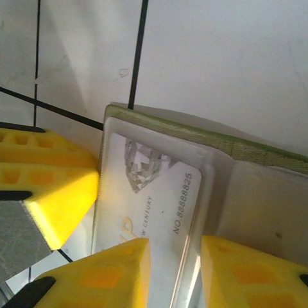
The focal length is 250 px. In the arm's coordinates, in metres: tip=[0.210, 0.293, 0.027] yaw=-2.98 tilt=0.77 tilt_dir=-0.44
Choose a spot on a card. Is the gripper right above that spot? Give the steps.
Card: at (150, 186)
Going straight down, the gripper lands at: (185, 244)
Offset right in the image: about -0.017 m
Offset up in the image: about 0.022 m
Image right, in the arm's axes = (cos(yaw), sin(yaw)) = (cos(-2.98), sin(-2.98)) = (-0.987, -0.161)
Image up, in the arm's axes = (-sin(yaw), cos(yaw)) = (0.161, -0.987)
Move = offset right * image right + offset up * image up = -0.017 * (-0.987, -0.161) + 0.022 * (0.161, -0.987) = (0.020, -0.019) m
Goal = tip + move = (0.210, 0.293) + (0.020, -0.019) = (0.230, 0.274) m
Distance to move = sqrt(0.020^2 + (-0.019)^2) = 0.028 m
Lined up (within 0.02 m)? 0.028 >= 0.02, so no
